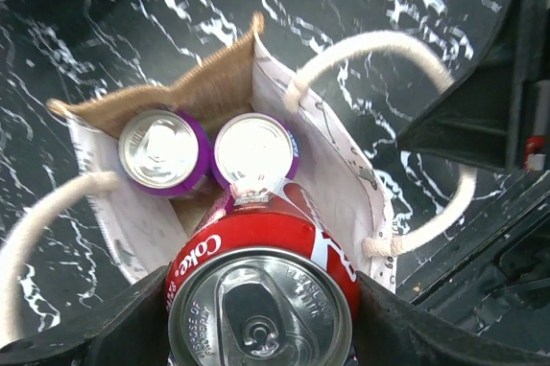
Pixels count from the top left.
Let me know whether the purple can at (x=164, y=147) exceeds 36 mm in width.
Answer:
yep
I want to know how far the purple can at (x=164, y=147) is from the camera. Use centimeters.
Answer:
26.0 cm
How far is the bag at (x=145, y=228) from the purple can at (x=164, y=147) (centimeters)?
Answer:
7.1 cm
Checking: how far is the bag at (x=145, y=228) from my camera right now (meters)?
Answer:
0.295 m
